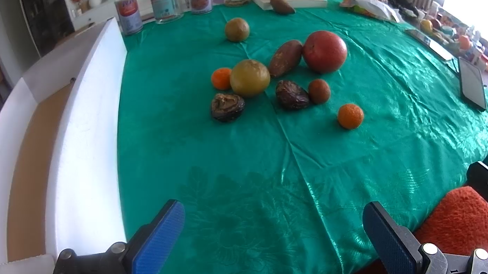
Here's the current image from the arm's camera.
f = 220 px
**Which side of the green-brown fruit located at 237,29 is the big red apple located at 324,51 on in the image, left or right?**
right

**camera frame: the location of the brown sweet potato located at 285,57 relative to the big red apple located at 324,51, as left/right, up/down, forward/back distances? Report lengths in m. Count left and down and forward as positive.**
+0.056, +0.006, +0.015

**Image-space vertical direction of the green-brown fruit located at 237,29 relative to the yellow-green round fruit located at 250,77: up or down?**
up

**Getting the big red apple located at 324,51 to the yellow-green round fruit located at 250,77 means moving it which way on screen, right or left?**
left

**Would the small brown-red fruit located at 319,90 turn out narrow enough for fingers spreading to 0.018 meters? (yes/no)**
No

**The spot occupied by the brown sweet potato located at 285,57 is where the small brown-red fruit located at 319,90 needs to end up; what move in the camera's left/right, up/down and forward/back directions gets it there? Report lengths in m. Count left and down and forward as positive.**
+0.040, -0.058, +0.037

